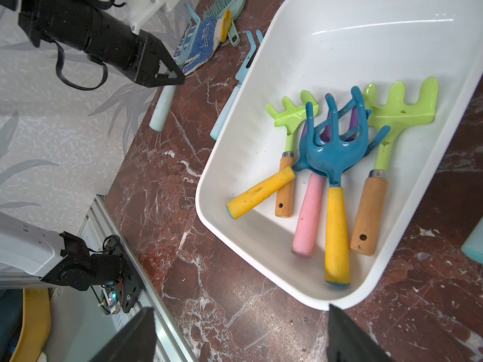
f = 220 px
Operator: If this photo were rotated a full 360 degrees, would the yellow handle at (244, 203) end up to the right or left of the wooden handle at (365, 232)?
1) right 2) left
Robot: 2
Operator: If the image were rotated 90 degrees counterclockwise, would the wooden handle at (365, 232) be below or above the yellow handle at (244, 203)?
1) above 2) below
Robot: 1
